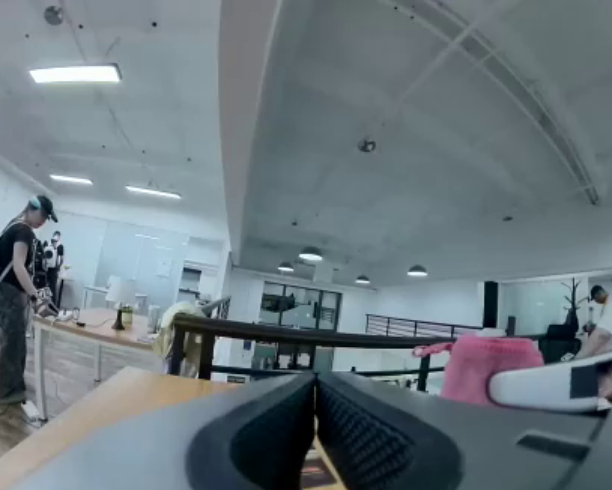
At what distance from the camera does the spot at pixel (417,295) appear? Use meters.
6.631 meters
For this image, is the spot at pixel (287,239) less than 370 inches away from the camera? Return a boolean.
true
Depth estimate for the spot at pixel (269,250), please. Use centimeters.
715.2 centimeters
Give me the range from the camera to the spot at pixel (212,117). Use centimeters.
316.7 centimeters
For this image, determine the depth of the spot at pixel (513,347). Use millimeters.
119 millimeters
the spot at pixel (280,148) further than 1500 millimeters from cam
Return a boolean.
true
